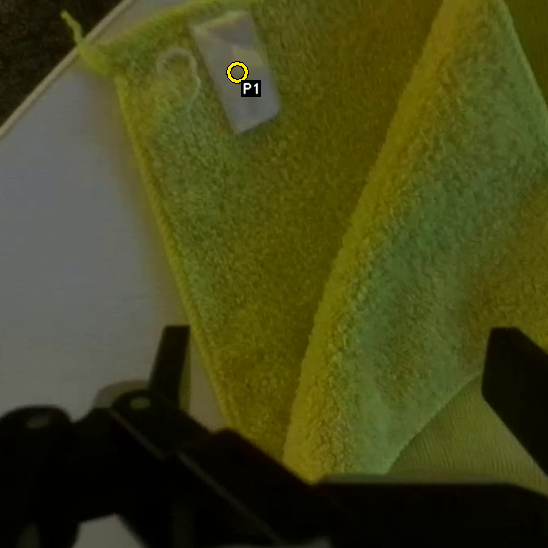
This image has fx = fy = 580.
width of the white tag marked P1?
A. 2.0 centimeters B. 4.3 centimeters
A
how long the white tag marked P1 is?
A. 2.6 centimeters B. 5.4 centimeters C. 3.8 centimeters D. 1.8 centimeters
C
